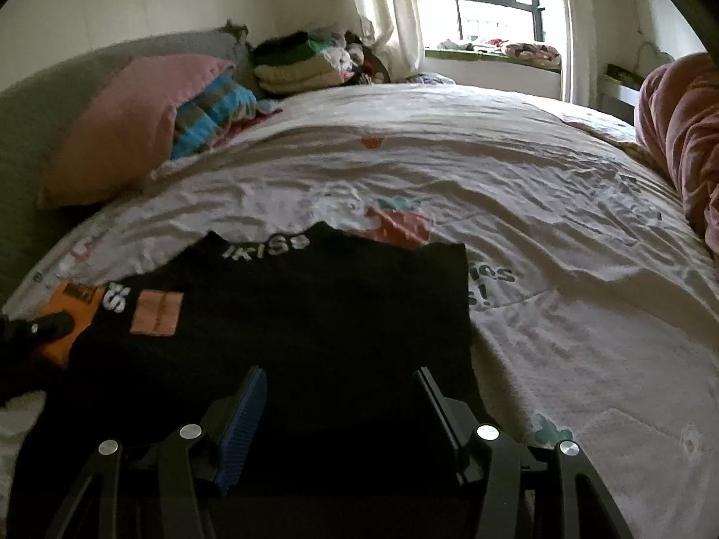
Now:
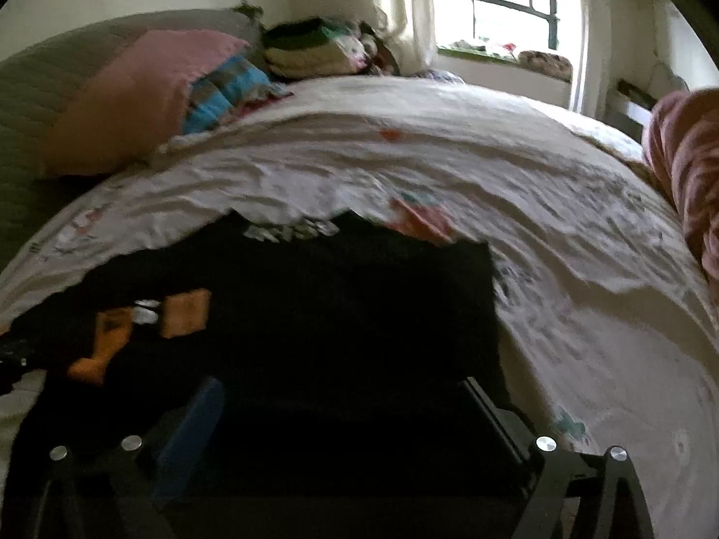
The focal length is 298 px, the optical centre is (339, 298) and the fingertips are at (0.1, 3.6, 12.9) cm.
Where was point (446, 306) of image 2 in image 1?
[414, 312]
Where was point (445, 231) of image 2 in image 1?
[420, 234]
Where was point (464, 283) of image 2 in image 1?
[436, 287]
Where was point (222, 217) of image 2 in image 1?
[201, 239]
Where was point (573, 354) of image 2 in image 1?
[560, 354]
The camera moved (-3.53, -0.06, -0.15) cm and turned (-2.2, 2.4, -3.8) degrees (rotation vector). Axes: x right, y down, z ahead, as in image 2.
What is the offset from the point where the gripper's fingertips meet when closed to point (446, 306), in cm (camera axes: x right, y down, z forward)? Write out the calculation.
Same point in image 1: (414, 312)
Lens distortion: too large to triangulate
Depth by eye ≈ 20.1 cm
Right of the camera ≈ 7.6 cm
Down from the camera ≈ 0.5 cm
From the fingertips = (right, down, depth) - fingertips = (7.6, 0.5, 20.1) - (0.1, 3.6, 12.9) = (7.5, -3.1, 7.2) cm
Between the fingers? no
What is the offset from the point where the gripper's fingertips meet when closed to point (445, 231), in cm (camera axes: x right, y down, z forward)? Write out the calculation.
Same point in image 1: (420, 234)
Lens distortion: too large to triangulate
Depth by eye ≈ 28.6 cm
Right of the camera ≈ 10.8 cm
Down from the camera ≈ -6.9 cm
From the fingertips = (right, down, depth) - fingertips = (10.8, -6.9, 28.6) - (0.1, 3.6, 12.9) = (10.7, -10.5, 15.7) cm
Between the fingers? no
